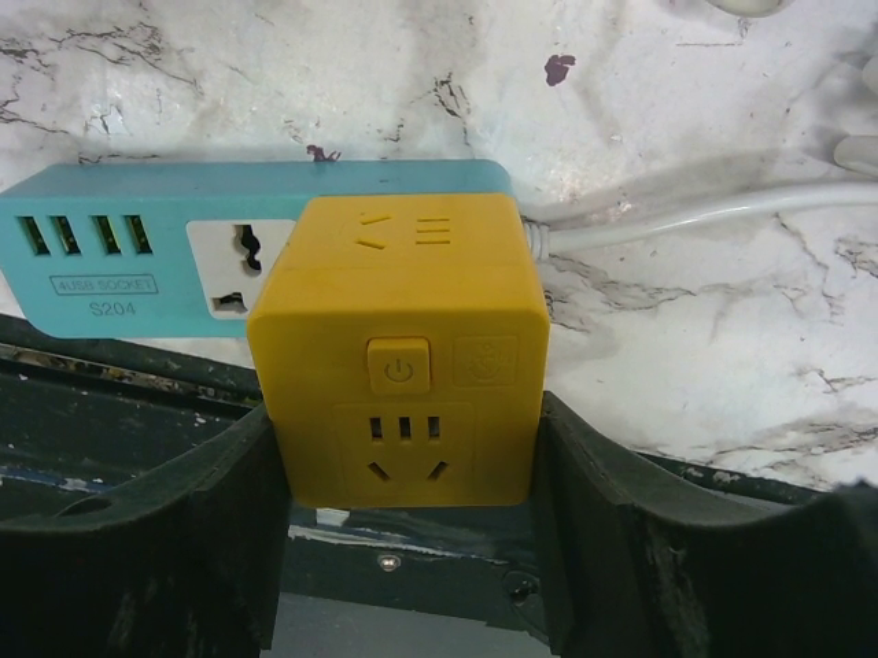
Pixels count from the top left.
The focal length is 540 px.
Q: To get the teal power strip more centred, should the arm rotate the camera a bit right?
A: No
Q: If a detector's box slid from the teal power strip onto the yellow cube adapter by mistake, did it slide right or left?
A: Right
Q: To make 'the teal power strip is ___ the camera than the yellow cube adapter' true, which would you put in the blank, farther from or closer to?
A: Farther from
